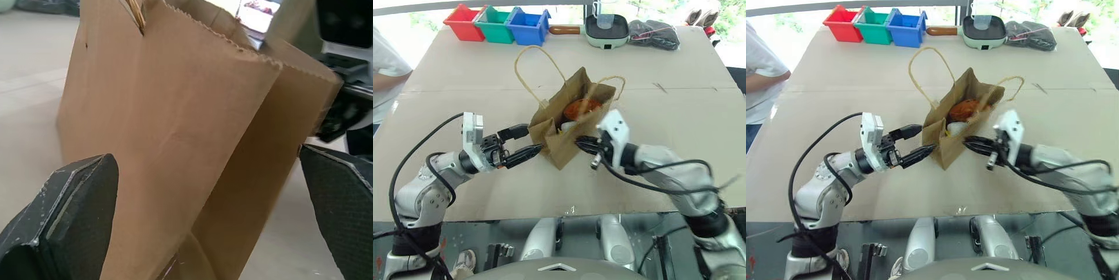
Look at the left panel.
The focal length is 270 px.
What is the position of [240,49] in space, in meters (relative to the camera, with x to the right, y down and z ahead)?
(0.016, -0.027, 0.081)

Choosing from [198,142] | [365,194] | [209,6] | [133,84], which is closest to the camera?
[365,194]

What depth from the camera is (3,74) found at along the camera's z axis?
1.065 ft

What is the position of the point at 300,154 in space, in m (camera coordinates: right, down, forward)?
(0.041, 0.005, 0.098)

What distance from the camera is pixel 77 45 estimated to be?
0.218 m

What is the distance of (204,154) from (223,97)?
0.021m

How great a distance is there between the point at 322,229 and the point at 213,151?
4.2 centimetres

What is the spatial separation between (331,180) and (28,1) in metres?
0.630

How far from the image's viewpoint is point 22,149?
0.763ft

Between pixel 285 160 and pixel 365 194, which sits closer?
pixel 365 194

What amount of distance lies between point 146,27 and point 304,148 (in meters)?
0.083

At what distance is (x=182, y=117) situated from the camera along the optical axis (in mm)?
100

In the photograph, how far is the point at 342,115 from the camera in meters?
0.190

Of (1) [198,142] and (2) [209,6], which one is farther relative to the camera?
(2) [209,6]

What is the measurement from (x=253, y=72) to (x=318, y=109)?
3.8 cm

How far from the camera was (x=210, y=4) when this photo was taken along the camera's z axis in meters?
0.174

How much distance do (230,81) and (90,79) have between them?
13.2 cm

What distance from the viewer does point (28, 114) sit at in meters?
0.275

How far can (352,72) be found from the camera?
7.40 inches

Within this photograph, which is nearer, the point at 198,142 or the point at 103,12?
the point at 198,142

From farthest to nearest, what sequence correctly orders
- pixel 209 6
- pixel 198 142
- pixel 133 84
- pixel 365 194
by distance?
pixel 209 6
pixel 133 84
pixel 198 142
pixel 365 194

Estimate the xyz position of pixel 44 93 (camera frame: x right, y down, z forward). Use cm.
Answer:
(-16.8, -5.6, 31.7)

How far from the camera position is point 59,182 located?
68mm
